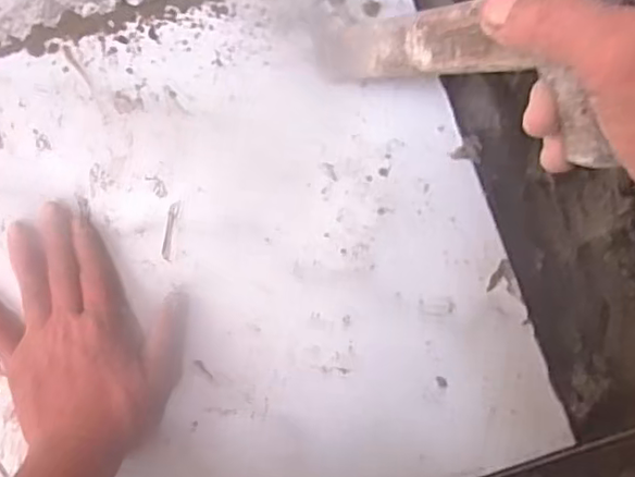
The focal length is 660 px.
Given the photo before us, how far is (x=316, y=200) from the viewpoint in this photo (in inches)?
19.38

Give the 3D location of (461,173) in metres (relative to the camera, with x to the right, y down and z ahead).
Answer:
(0.101, -0.046, 0.516)

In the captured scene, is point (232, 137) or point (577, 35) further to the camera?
point (232, 137)

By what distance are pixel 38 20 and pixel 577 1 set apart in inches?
14.99

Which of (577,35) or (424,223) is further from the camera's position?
(424,223)

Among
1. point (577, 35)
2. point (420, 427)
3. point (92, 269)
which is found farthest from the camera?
point (420, 427)

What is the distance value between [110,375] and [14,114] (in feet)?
0.680

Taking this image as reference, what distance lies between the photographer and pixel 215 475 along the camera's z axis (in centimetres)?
45.5

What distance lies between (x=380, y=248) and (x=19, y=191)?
10.47 inches

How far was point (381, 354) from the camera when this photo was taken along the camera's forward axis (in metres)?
0.486

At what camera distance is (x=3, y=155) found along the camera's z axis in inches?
17.92

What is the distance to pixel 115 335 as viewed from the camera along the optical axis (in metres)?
0.423

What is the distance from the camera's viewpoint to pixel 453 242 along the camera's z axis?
509 mm

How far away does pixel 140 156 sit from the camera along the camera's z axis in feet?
1.548

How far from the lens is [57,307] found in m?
0.422

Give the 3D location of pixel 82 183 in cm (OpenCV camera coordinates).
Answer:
(-17.0, -4.1, 45.9)

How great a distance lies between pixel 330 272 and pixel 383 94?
138 millimetres

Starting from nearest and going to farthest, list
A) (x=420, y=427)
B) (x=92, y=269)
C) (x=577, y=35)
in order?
(x=577, y=35)
(x=92, y=269)
(x=420, y=427)

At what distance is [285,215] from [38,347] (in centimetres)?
19.8

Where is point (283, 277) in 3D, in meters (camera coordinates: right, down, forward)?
(-0.026, 0.028, 0.478)

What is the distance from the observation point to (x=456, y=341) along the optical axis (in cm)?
49.8

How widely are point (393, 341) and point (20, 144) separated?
1.007 feet
